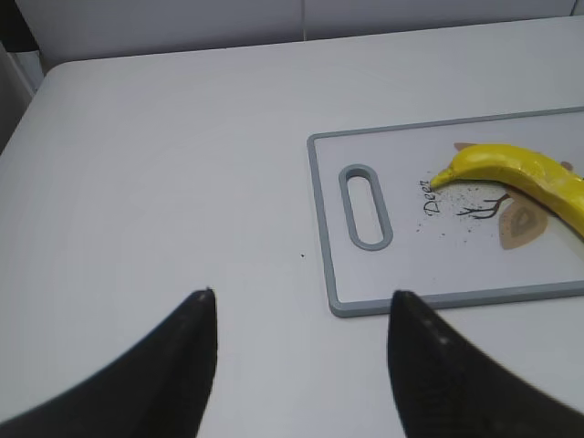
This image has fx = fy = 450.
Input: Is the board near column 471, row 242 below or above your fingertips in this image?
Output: above
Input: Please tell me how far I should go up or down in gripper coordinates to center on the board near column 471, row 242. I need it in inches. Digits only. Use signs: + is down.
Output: 3.8
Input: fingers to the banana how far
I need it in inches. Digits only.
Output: 13.8
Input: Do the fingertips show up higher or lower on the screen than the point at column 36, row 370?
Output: higher
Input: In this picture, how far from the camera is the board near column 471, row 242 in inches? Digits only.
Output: 15.1
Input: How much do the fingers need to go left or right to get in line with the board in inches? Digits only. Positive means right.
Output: 5.9
